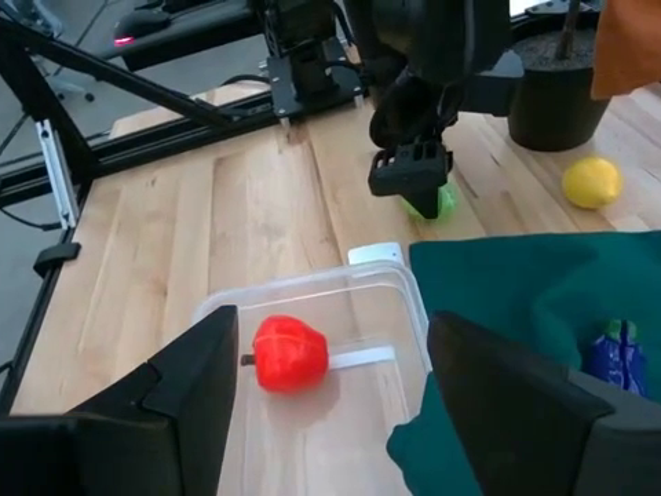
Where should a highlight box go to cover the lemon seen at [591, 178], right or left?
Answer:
Right
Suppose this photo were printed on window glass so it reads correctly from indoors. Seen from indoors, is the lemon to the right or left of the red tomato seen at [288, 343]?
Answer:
Right
